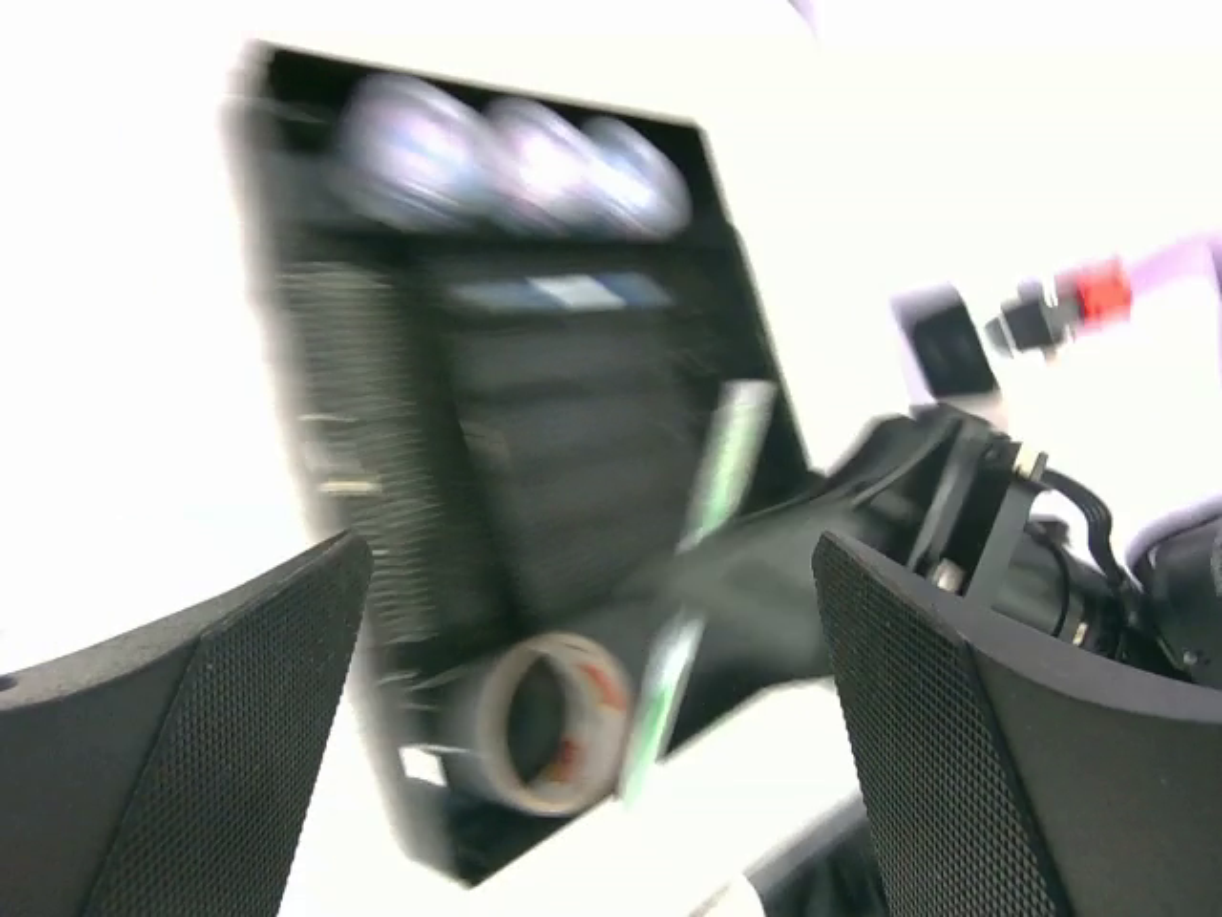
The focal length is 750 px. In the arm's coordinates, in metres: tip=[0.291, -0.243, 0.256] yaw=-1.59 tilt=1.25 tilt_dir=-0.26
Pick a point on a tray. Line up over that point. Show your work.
Tray: pixel (344, 402)
Where the gripper would land: (272, 658)
Offset right in the image: about 0.016 m
Offset up in the image: about 0.128 m
Image right, in the arm's axes = (cos(yaw), sin(yaw)) = (cos(-1.59), sin(-1.59)) = (-0.019, -1.000)
Image up, in the arm's axes = (-sin(yaw), cos(yaw)) = (1.000, -0.019)
Move = offset right * image right + offset up * image up = 0.016 * (-0.019, -1.000) + 0.128 * (1.000, -0.019) = (0.128, -0.018) m
New position = tip + move = (0.291, -0.243) + (0.128, -0.018) = (0.419, -0.261) m
Length of the move = sqrt(0.128^2 + (-0.018)^2) = 0.129 m
Lined up before moving (within 0.02 m)? 0.129 >= 0.02, so no
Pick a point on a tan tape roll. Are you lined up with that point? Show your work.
Tan tape roll: pixel (535, 717)
Where the gripper would land: (272, 658)
Offset right in the image: about 0.122 m
Offset up in the image: about -0.025 m
Image right, in the arm's axes = (cos(yaw), sin(yaw)) = (cos(-1.59), sin(-1.59)) = (-0.019, -1.000)
Image up, in the arm's axes = (-sin(yaw), cos(yaw)) = (1.000, -0.019)
Move = offset right * image right + offset up * image up = 0.122 * (-0.019, -1.000) + (-0.025) * (1.000, -0.019) = (-0.027, -0.122) m
New position = tip + move = (0.291, -0.243) + (-0.027, -0.122) = (0.264, -0.365) m
Length of the move = sqrt((-0.027)^2 + (-0.122)^2) = 0.125 m
Lined up (within 0.02 m)? 0.125 >= 0.02, so no
